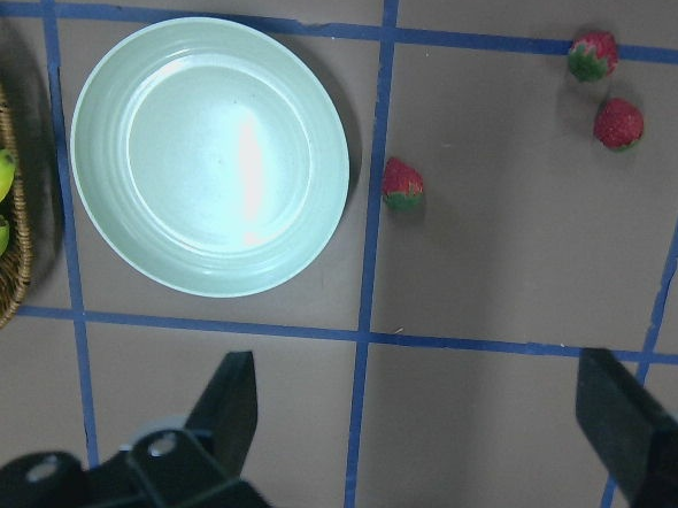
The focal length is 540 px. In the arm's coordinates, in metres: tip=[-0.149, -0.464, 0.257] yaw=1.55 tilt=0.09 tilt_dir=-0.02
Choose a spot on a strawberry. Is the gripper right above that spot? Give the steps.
Strawberry: at (593, 53)
Where the gripper would land: (400, 190)
Gap right in the image: about 0.125 m
Gap up in the image: about 0.089 m
Image right, in the arm's axes = (cos(yaw), sin(yaw)) = (cos(1.55), sin(1.55)) = (0.021, 1.000)
Image up, in the arm's axes = (-sin(yaw), cos(yaw)) = (-1.000, 0.021)
Move = gap right * image right + gap up * image up = 0.125 * (0.021, 1.000) + 0.089 * (-1.000, 0.021) = (-0.086, 0.127) m
New position = tip + move = (-0.149, -0.464) + (-0.086, 0.127) = (-0.235, -0.337) m
Length of the move = sqrt((-0.086)^2 + 0.127^2) = 0.153 m
Lined up (within 0.02 m)? 0.153 >= 0.02, so no
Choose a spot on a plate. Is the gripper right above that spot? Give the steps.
Plate: at (210, 146)
Where the gripper would land: (400, 190)
Gap right in the image: about -0.139 m
Gap up in the image: about 0.031 m
Image right, in the arm's axes = (cos(yaw), sin(yaw)) = (cos(1.55), sin(1.55)) = (0.021, 1.000)
Image up, in the arm's axes = (-sin(yaw), cos(yaw)) = (-1.000, 0.021)
Move = gap right * image right + gap up * image up = -0.139 * (0.021, 1.000) + 0.031 * (-1.000, 0.021) = (-0.034, -0.138) m
New position = tip + move = (-0.149, -0.464) + (-0.034, -0.138) = (-0.183, -0.602) m
Length of the move = sqrt((-0.034)^2 + (-0.138)^2) = 0.142 m
Lined up (within 0.02 m)? 0.142 >= 0.02, so no
